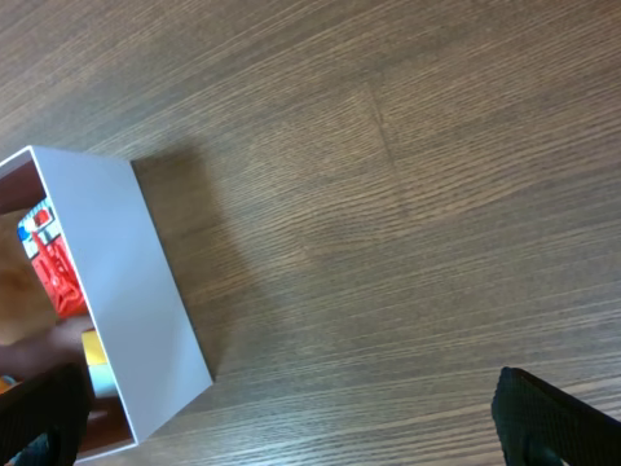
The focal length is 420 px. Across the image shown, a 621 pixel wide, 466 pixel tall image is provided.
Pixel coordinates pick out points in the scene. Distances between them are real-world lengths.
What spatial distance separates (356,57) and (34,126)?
0.287 meters

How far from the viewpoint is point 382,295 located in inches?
11.30

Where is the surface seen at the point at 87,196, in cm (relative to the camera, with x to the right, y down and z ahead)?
(-14.9, -2.5, 27.2)

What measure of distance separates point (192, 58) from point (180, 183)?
0.311ft

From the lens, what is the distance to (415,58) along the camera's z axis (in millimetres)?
273

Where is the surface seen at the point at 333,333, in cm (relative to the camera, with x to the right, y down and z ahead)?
(1.6, 7.1, 29.7)

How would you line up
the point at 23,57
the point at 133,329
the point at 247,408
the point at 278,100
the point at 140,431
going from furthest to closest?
the point at 23,57, the point at 247,408, the point at 278,100, the point at 133,329, the point at 140,431

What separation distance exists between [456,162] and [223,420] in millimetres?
255

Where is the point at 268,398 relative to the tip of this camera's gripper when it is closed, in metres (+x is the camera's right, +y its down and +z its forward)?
(-0.027, 0.089, 0.218)

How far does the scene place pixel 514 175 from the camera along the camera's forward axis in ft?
0.860

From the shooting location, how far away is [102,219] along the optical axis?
279 mm

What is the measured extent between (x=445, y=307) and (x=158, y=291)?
0.202m

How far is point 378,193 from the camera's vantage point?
284mm

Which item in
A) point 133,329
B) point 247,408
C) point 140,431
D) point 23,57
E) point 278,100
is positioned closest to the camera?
point 140,431

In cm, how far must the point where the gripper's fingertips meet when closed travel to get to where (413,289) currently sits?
20.0

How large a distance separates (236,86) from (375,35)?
10.4 cm

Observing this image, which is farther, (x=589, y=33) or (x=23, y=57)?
(x=23, y=57)

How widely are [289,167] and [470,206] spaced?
0.123 meters

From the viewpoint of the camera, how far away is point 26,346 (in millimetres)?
364

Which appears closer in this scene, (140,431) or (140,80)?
(140,431)

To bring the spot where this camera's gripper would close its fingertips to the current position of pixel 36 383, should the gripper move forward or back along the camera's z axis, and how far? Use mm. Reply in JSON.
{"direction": "back", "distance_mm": 19}

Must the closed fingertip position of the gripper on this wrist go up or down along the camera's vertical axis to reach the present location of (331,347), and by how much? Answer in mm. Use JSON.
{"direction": "down", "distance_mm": 47}

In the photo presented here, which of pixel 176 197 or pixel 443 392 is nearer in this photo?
pixel 443 392

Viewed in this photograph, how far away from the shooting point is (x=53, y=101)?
35.1cm

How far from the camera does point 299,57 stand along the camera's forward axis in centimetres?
29.3

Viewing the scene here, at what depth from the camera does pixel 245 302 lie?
314mm

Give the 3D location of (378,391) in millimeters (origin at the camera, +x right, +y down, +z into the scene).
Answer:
(46, 109, 291)
